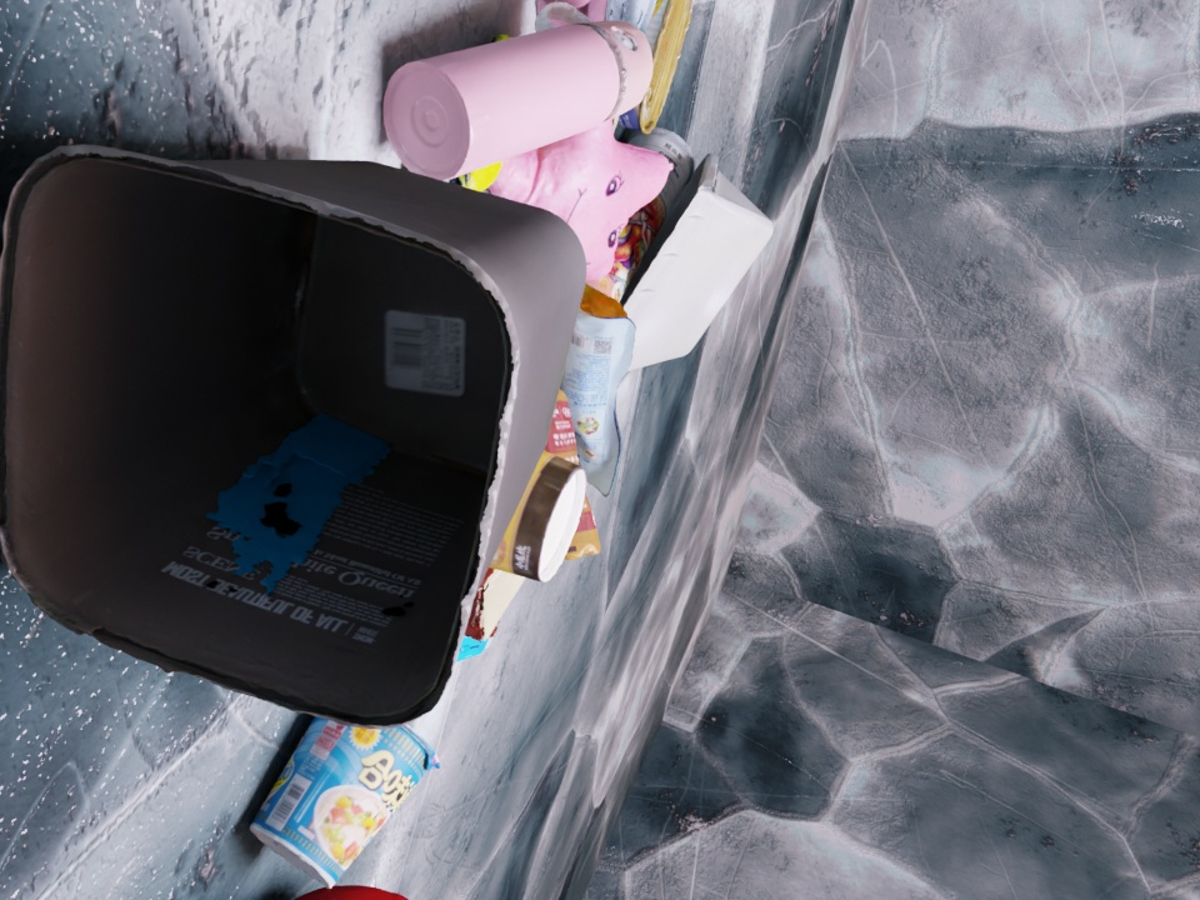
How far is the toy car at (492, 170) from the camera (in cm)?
75.3
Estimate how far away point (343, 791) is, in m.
0.746
